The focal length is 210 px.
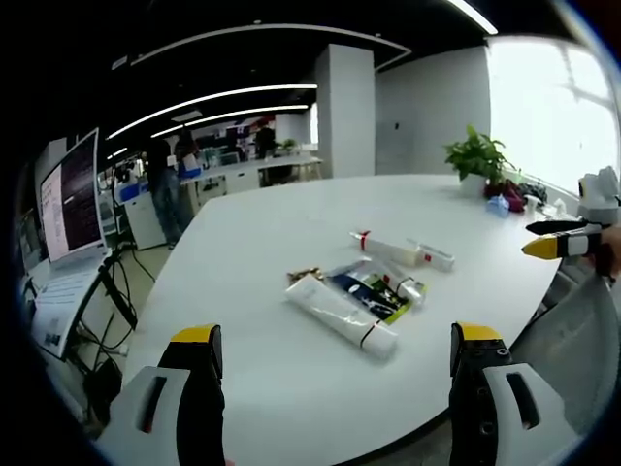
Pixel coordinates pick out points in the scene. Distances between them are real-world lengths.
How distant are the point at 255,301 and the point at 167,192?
2212mm

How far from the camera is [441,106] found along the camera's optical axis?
79.69 inches

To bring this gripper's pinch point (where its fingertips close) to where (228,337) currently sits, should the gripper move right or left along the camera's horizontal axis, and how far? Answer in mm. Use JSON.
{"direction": "left", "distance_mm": 150}

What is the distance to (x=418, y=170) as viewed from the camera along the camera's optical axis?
275.3 cm

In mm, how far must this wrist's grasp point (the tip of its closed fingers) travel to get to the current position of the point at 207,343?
74

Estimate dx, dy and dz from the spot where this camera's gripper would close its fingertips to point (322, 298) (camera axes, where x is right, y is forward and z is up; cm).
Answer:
(-1.0, 17.4, -3.8)

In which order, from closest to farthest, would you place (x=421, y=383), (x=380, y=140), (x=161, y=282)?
(x=421, y=383)
(x=161, y=282)
(x=380, y=140)

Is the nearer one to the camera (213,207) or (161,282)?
(161,282)

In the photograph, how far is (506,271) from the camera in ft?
1.137

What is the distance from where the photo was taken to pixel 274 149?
10.814 ft

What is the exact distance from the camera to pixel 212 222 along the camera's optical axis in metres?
0.668

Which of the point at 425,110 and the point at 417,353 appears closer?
the point at 417,353

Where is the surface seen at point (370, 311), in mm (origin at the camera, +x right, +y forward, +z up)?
(60, 298, -110)

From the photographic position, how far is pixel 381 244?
1.391ft

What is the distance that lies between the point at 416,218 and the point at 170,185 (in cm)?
232.5

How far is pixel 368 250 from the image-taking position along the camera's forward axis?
44.7 cm

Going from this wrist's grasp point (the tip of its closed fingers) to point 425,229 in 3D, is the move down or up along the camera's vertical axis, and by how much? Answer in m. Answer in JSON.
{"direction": "up", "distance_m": 0.078}

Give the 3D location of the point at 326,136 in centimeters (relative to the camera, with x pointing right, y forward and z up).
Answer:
(-6.3, 267.3, 146.3)

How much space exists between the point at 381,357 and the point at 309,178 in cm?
331.4

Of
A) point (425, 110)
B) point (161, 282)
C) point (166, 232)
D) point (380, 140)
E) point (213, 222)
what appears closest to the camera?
point (161, 282)

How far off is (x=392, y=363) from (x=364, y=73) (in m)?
3.205

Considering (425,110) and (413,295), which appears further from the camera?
(425,110)

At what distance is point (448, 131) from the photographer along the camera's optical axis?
2074 millimetres

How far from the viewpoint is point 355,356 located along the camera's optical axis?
0.758ft

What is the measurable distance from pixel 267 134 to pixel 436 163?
3.080 meters

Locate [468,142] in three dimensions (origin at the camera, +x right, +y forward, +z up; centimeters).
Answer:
(71.9, 81.2, 50.8)

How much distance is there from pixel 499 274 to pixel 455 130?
2.490 metres
